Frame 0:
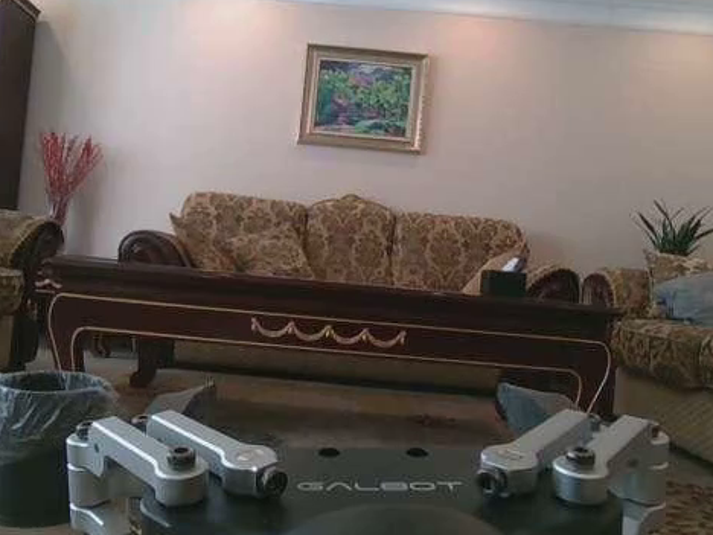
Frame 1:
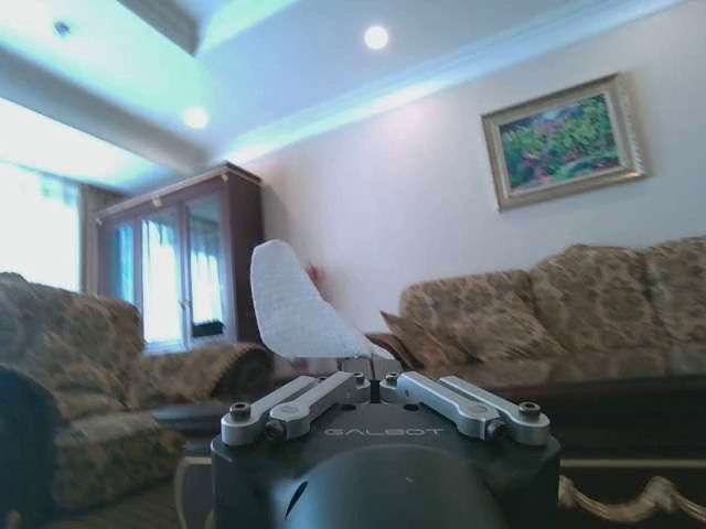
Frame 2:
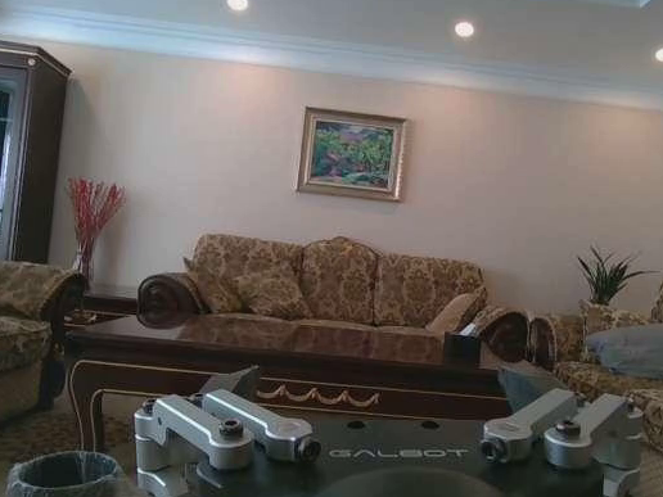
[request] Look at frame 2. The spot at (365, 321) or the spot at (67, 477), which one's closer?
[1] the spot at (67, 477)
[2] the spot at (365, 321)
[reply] [1] the spot at (67, 477)
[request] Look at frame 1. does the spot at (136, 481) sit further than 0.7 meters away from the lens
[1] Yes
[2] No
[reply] [1] Yes
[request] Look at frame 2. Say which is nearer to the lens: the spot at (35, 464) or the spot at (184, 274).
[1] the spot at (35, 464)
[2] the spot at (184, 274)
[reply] [1] the spot at (35, 464)
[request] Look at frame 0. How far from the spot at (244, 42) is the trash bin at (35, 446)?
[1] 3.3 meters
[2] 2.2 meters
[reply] [1] 3.3 meters
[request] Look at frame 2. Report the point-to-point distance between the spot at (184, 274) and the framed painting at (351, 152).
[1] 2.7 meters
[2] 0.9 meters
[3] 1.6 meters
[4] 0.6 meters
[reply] [3] 1.6 meters
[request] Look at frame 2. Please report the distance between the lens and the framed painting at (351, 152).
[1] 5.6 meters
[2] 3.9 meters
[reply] [2] 3.9 meters
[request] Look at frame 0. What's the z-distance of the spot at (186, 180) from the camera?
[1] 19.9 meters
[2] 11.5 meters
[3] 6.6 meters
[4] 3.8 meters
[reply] [4] 3.8 meters
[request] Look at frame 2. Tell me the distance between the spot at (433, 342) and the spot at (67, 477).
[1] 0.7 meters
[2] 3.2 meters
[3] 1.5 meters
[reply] [3] 1.5 meters
